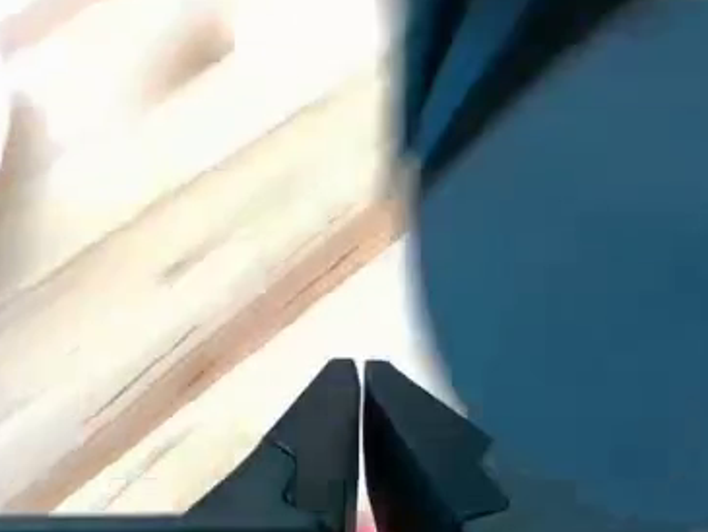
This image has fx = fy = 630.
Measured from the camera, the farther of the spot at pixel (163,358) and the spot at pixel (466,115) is the spot at pixel (163,358).
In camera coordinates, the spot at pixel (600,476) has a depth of 329 mm.
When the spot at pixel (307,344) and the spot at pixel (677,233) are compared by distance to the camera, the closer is the spot at pixel (307,344).
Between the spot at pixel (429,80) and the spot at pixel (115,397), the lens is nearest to the spot at pixel (429,80).
